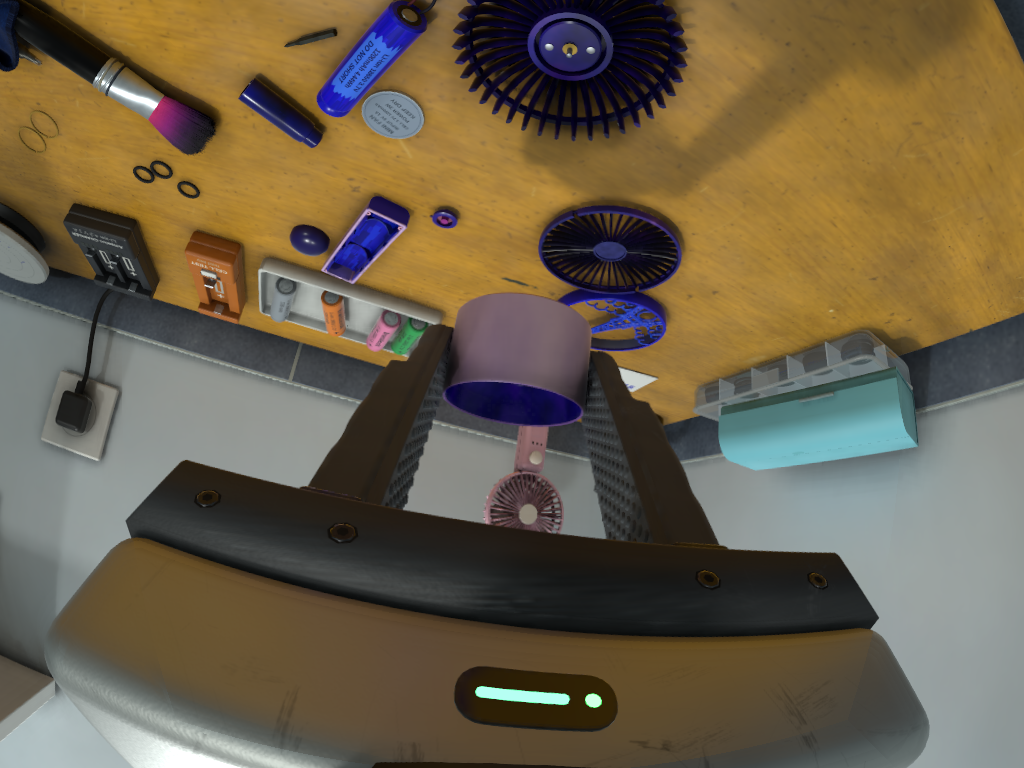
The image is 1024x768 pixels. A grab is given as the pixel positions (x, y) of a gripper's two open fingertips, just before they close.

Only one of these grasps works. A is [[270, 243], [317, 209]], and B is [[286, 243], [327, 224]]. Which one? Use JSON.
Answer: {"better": "B", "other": "slips"}

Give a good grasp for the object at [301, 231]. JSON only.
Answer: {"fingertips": [[283, 250], [333, 218]]}

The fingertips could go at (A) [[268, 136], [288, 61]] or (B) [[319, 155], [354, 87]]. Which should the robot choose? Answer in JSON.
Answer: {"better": "A", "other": "blocked"}

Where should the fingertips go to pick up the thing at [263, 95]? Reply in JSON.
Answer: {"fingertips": [[233, 62], [340, 150]]}

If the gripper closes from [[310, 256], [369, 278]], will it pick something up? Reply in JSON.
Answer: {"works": false, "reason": "off_balance"}

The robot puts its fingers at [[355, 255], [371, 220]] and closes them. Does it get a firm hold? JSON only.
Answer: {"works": false, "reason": "too_narrow"}

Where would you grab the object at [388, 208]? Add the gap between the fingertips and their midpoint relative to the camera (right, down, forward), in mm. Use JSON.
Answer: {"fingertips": [[330, 225], [394, 253]], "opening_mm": 50, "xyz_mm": [-101, -98, 317]}

